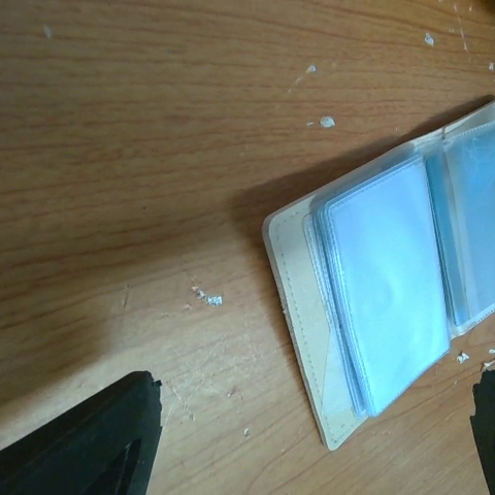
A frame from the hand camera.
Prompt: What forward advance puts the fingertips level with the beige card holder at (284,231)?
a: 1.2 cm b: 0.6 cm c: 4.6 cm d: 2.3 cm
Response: c

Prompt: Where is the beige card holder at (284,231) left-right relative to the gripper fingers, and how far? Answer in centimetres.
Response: left: 1.0 cm

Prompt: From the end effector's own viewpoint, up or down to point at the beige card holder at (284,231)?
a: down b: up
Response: b

